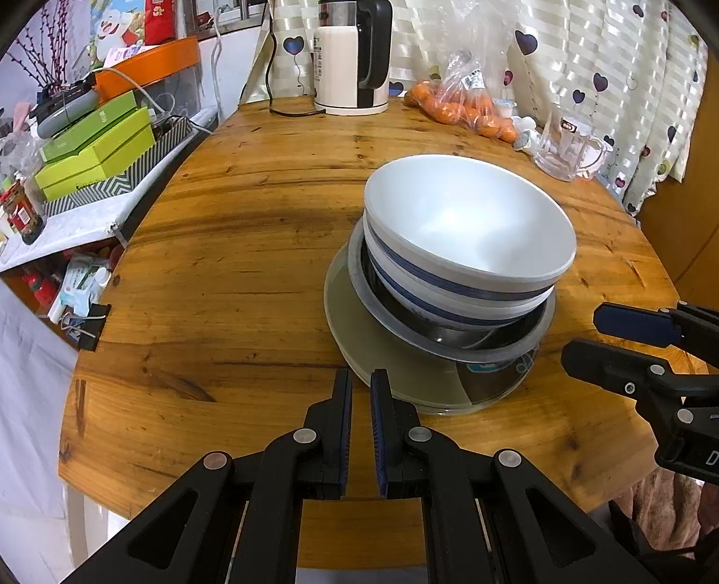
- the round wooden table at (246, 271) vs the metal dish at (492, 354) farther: The round wooden table.
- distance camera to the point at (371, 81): 37 centimeters.
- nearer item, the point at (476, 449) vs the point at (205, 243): The point at (476, 449).
